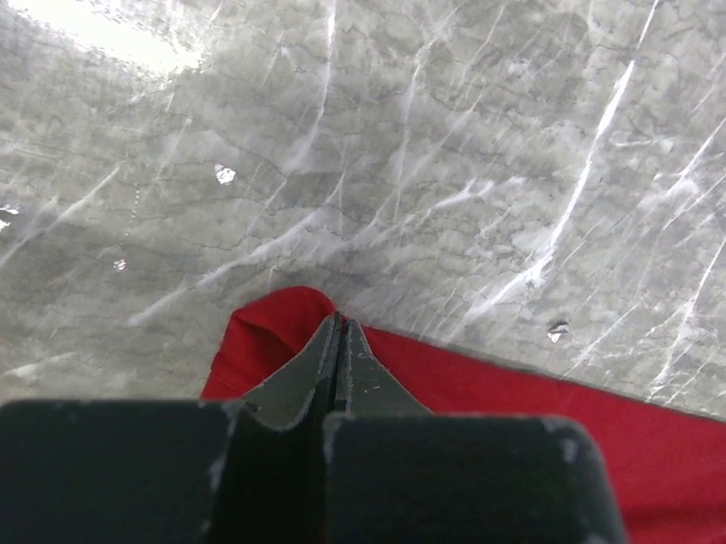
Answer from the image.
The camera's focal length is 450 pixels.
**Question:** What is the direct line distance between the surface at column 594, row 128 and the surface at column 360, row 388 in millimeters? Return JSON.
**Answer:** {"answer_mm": 169}

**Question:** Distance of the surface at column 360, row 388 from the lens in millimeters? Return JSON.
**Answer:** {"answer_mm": 86}

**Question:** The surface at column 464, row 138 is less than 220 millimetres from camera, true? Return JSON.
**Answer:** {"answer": true}

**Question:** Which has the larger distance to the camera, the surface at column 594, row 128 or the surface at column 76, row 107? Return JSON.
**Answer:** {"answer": "surface at column 594, row 128"}

